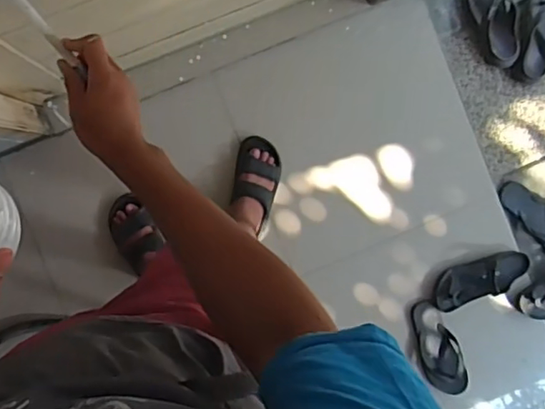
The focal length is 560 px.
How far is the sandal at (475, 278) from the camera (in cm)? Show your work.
Edge pixels: (431, 295), (529, 261)
Physical size ~ 27.8 cm
Apparent size = sqrt((529 - 431)**2 + (295 - 261)**2) = 104 px
Depth = focal length * physical size / apparent size = 560 * 27.8 / 104 = 149.7 cm
